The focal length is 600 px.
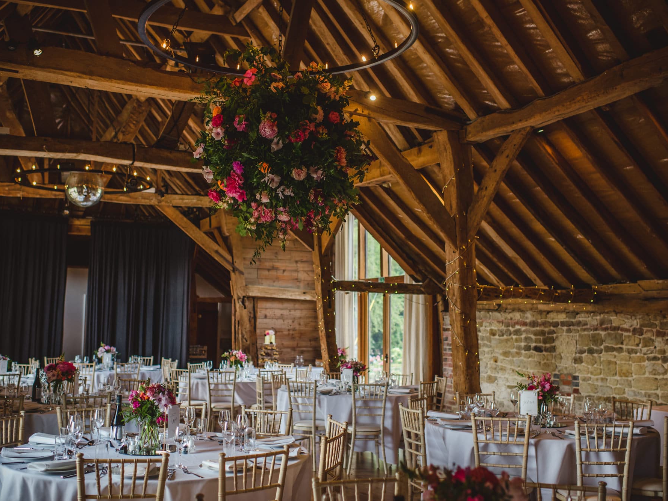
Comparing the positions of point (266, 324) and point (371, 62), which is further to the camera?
point (266, 324)

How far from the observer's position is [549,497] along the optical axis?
450 cm

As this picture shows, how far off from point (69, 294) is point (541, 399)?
12331mm

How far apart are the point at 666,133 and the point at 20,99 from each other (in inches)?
466

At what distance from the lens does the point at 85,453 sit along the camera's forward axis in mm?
3596

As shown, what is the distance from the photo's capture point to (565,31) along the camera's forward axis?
526 cm

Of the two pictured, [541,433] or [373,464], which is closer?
[541,433]

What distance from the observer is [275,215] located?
3.03 metres

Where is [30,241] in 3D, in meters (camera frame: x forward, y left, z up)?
(12.29, 6.20, 0.19)

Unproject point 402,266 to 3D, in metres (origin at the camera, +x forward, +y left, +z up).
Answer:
(11.07, -1.25, -0.29)

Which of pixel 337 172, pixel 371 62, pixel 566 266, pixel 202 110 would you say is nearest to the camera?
pixel 337 172

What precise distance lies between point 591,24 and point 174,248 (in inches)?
416

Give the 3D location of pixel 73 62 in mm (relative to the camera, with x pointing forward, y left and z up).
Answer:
(4924, 2130, 1542)

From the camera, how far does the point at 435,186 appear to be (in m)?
8.45

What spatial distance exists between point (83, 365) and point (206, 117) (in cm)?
795

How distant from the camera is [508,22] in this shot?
5496mm

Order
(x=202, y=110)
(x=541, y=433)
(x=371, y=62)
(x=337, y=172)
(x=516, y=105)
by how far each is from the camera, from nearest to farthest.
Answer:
(x=337, y=172)
(x=371, y=62)
(x=541, y=433)
(x=516, y=105)
(x=202, y=110)

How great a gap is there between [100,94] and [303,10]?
808cm

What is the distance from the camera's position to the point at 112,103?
11684mm

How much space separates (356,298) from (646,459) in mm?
9234

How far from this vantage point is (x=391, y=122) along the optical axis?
20.2 ft

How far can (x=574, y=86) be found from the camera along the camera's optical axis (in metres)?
5.47

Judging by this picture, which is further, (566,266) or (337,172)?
(566,266)
